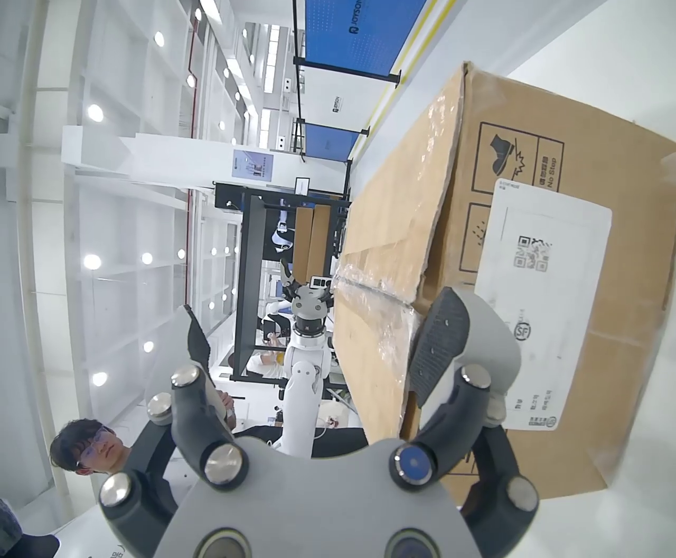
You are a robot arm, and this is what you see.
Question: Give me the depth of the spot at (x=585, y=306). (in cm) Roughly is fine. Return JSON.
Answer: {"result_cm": 13}

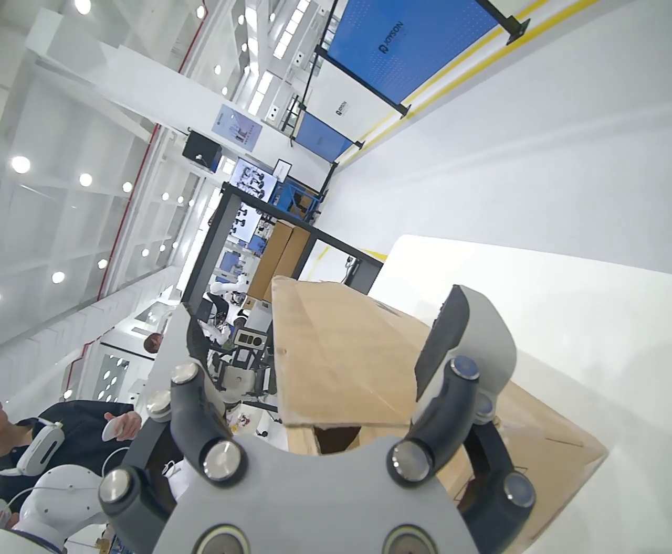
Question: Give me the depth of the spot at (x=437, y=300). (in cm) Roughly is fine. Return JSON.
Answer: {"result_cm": 45}

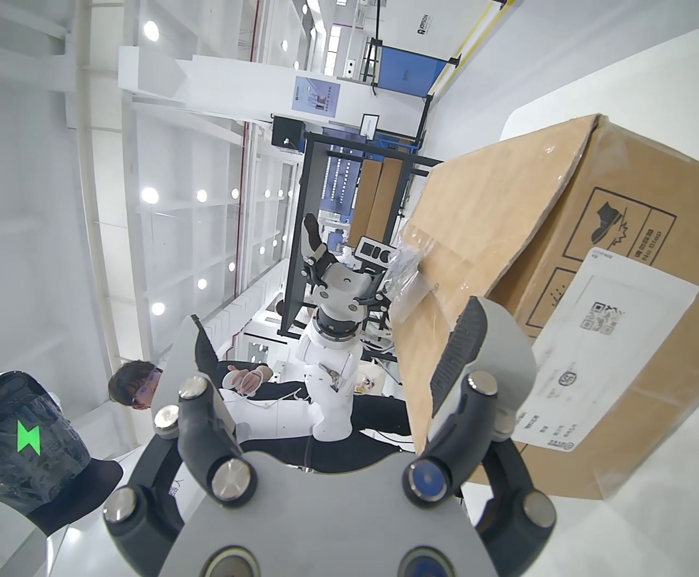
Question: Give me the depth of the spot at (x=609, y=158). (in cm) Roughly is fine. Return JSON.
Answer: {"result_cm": 11}

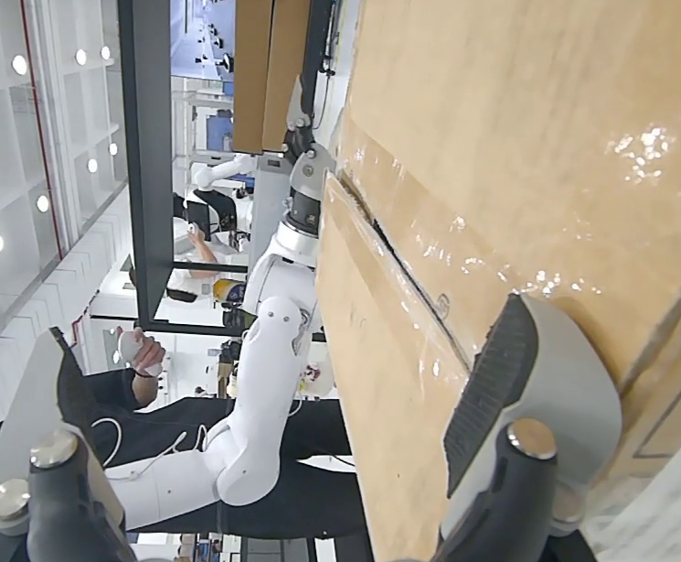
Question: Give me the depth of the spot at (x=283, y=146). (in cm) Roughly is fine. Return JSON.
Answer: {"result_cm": 48}

